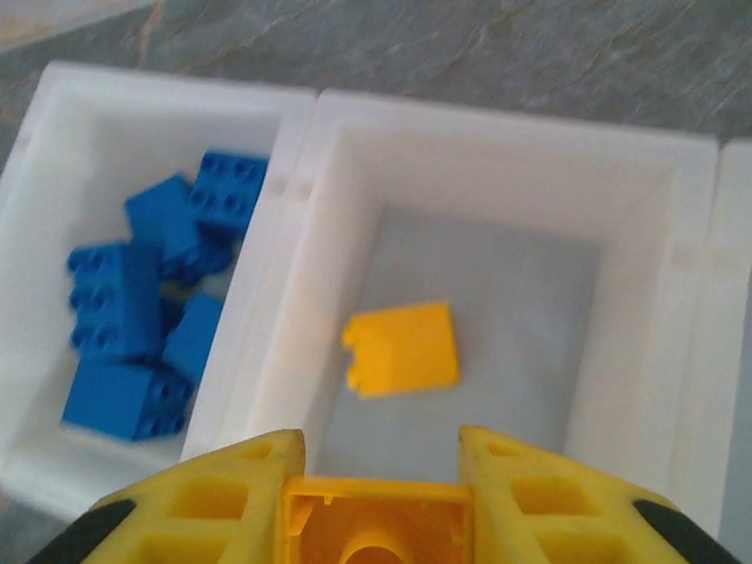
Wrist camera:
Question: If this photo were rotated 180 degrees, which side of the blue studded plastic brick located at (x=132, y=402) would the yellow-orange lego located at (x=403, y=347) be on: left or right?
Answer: left

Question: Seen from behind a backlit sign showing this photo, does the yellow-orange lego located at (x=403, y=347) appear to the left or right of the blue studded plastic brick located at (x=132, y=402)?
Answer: left

